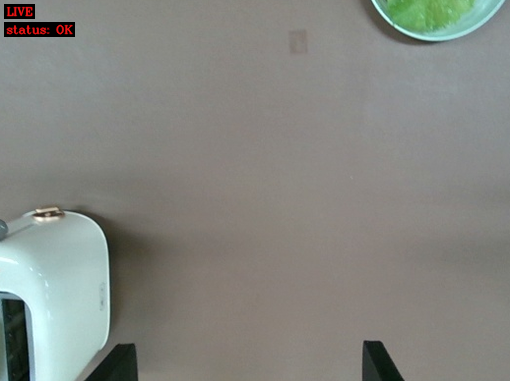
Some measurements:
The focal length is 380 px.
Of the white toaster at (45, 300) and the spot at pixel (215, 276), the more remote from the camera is the spot at pixel (215, 276).
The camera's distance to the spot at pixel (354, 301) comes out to 58.7 centimeters.
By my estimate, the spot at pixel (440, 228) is 55.6 centimeters from the camera.
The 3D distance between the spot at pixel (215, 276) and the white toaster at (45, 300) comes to 23.1 centimeters.
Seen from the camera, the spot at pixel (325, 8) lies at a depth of 50.5 centimeters.
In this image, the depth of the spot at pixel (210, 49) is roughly 52.1 centimeters.
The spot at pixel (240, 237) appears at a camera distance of 57.3 centimeters.
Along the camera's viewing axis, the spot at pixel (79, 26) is 52.5 centimeters out.
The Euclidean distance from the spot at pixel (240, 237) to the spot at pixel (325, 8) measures 33.8 centimeters.
